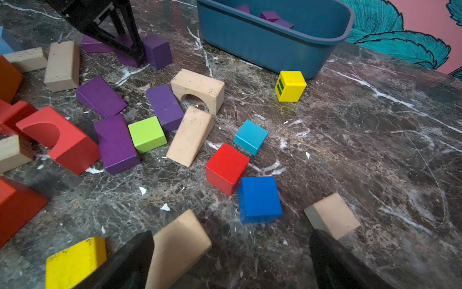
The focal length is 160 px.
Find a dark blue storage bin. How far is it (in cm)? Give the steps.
Position in the image: (279, 48)
Edge pixels: (204, 39), (344, 39)
Span in the image = 344 − 204 = 140 px
Real span ≈ 20.4 cm
Depth = focal length × real span / span in the image = 160 × 20.4 / 140 = 23.3 cm
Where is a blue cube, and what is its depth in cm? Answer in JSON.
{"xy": [260, 209], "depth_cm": 12.6}
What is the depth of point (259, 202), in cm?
12.9
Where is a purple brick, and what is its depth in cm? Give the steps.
Position in the image: (95, 94)
Edge pixels: (90, 108), (111, 88)
Span in the image = √((111 − 90)² + (108 − 88)²) = 29 px
Real span ≈ 3.3 cm
Depth = focal length × real span / span in the image = 160 × 3.3 / 29 = 18.2 cm
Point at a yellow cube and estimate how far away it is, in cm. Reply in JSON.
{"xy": [74, 263], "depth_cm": 11.2}
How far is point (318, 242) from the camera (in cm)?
8.5
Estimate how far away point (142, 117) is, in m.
0.201
